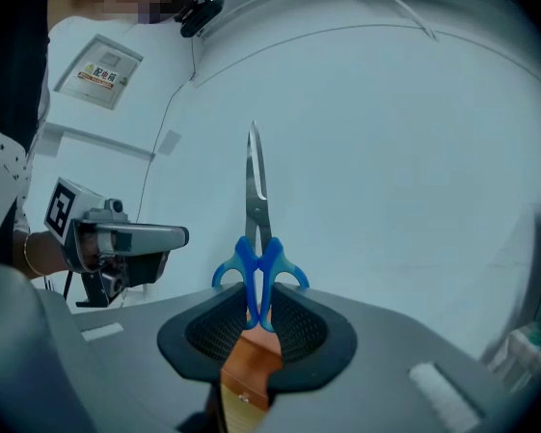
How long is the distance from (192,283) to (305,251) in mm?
631

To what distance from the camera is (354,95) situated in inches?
16.28

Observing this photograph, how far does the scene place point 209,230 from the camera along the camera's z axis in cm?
65.5

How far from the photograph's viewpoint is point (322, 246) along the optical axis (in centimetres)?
44.3

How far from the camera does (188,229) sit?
728mm

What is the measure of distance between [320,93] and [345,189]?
42.0cm

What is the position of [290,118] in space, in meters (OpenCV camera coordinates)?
(0.088, -0.398, 0.522)

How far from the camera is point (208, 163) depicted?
0.70 meters

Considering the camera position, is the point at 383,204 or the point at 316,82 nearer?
the point at 383,204

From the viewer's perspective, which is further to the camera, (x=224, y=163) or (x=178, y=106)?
(x=178, y=106)

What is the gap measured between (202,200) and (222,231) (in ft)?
0.70

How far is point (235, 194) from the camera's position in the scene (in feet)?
1.99

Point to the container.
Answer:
(248, 368)

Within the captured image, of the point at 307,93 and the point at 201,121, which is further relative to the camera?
the point at 201,121

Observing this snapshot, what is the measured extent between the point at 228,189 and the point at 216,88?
2.641ft

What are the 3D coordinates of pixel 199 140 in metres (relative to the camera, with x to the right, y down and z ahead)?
(-0.432, -0.469, 0.764)

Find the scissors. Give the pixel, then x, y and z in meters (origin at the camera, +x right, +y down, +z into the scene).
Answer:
(260, 264), at (-0.007, 0.036, 0.106)

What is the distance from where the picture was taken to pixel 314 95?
482 mm

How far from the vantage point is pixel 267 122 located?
56.7 cm
